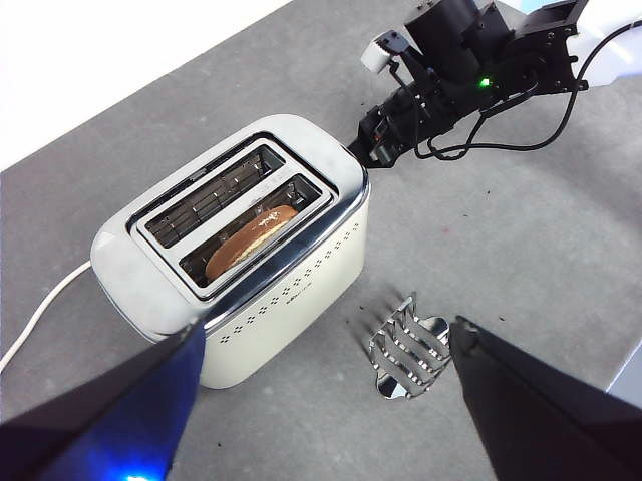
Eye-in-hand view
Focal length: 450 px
Right now, the bread is 28.2 centimeters from the gripper tips.
Seen from the wrist camera, the toaster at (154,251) is offset from the fingertips by 15.0 centimeters to the left.
The approach depth from the fingertips to the toaster is about 25.2 centimeters.
